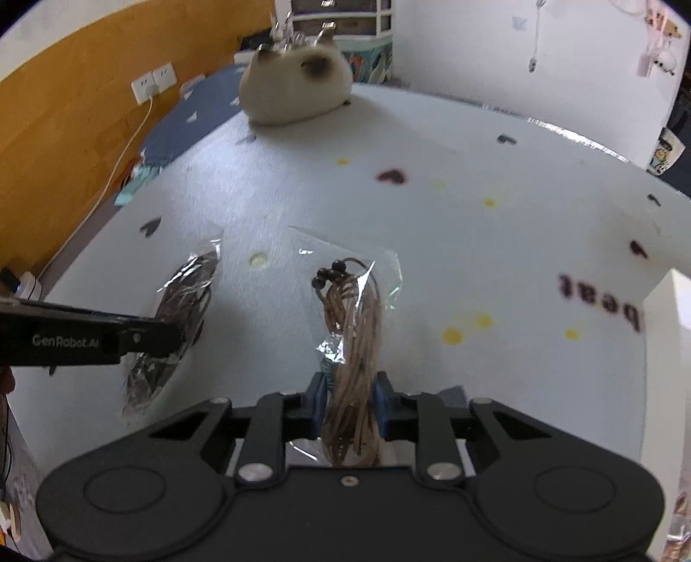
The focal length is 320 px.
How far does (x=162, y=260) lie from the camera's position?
0.265 metres

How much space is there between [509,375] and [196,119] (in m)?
0.904

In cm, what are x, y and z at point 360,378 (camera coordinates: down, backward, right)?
(3.4, -13.6, 0.3)

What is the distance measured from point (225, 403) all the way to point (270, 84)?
42.5 cm

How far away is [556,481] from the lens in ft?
0.152

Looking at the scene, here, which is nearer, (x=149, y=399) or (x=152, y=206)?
(x=149, y=399)

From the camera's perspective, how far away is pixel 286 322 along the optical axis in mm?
221

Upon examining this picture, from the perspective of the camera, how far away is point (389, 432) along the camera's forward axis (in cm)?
9.2

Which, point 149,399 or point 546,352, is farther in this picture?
point 546,352

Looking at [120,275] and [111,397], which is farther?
[120,275]

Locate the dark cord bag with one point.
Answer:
[182,303]

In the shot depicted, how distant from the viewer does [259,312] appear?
0.226 meters

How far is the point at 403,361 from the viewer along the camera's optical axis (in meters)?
0.200

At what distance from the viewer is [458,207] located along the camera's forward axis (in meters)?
0.281

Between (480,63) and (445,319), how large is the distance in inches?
47.55

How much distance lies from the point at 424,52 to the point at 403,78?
0.155 m

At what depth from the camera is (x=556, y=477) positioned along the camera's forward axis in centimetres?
4.8

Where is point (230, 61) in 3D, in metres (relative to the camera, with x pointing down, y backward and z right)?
(-0.923, -0.923, -0.474)
